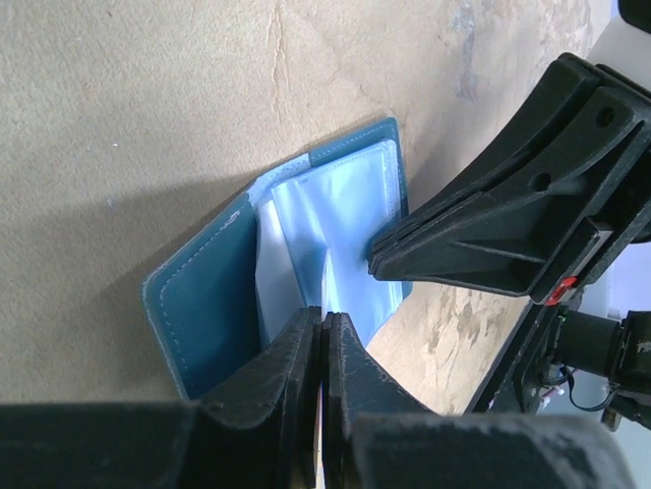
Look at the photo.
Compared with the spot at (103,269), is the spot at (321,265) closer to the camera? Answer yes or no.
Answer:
No.
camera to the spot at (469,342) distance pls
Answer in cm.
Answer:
Approx. 34.5 cm.
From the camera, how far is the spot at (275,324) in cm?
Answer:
Approx. 16.7 cm.
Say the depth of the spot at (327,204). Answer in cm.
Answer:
Approx. 18.5 cm.
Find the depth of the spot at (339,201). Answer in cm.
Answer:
Approx. 18.9 cm.
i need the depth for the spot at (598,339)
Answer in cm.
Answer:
Approx. 43.9 cm.
